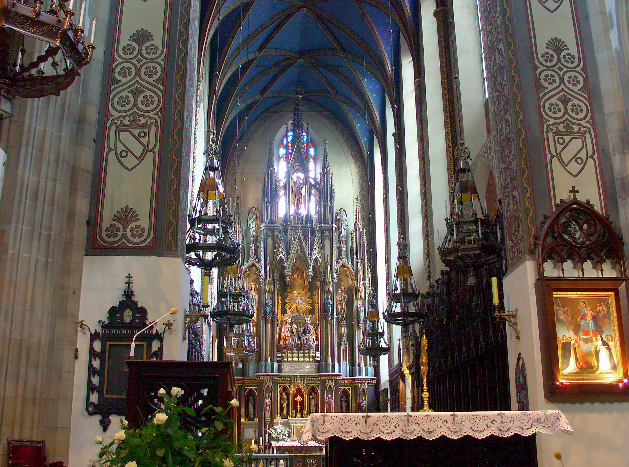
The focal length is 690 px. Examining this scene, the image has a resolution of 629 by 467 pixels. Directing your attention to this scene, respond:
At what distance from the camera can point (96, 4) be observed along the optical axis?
33.3 ft

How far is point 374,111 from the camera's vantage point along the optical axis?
22861 millimetres

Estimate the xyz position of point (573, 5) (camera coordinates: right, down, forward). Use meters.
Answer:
(3.72, -3.28, 10.06)

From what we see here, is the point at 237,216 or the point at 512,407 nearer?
the point at 512,407

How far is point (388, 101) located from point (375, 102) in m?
1.66

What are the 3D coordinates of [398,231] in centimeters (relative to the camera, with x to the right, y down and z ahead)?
(229, -5, 1891)

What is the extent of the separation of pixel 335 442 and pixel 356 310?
53.8 ft

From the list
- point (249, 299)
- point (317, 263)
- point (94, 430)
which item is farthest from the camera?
point (317, 263)

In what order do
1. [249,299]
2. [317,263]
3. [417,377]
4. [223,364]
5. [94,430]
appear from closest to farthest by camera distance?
[223,364], [94,430], [417,377], [249,299], [317,263]

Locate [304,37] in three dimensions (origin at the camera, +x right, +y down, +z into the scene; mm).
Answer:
(-336, -6351, 22440)

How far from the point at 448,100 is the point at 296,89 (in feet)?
36.3

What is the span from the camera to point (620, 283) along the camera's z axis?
8.60 metres

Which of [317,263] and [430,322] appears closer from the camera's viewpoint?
[430,322]

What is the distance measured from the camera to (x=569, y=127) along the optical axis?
9372 mm

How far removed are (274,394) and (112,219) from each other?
43.0 feet

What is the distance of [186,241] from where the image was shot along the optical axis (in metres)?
10.3

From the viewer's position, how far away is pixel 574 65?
31.9ft

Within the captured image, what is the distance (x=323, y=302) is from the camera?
2347cm

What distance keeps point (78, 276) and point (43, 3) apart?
4.43m

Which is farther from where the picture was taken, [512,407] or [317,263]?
[317,263]

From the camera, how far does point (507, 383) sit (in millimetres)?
9749

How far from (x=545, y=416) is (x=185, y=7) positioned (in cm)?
763

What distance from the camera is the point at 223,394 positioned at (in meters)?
5.93
